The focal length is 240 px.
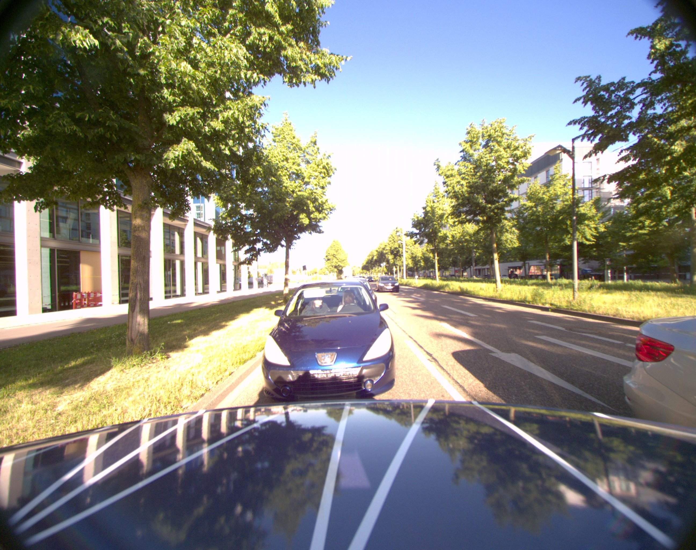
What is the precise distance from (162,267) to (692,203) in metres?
34.7

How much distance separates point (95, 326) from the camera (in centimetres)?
915

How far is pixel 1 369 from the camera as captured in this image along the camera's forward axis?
4.77m

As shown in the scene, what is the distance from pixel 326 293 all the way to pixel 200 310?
12191 mm

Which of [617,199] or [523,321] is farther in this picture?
[617,199]

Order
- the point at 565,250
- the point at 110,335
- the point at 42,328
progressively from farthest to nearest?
the point at 565,250 > the point at 42,328 > the point at 110,335

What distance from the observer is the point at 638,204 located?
53.2ft

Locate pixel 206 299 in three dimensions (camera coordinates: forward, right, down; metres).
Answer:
(19.77, -11.60, 1.79)

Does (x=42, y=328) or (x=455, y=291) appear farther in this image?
(x=455, y=291)

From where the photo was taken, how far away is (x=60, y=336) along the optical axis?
301 inches

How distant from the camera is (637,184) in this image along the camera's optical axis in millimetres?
7320

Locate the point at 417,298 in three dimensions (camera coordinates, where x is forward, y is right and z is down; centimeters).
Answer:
(1657, 463, 139)

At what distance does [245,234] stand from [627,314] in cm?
1562

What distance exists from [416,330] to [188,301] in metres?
18.2

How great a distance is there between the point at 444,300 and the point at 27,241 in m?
20.8

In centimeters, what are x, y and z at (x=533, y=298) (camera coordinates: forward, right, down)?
(1019, 768, 86)

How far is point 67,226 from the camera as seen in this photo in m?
14.6

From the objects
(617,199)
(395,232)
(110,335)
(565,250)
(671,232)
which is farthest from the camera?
(395,232)

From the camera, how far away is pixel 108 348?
601 centimetres

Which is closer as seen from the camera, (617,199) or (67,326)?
(67,326)

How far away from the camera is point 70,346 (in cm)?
653

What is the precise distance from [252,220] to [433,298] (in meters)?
12.2

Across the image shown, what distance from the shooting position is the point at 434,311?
10807 mm
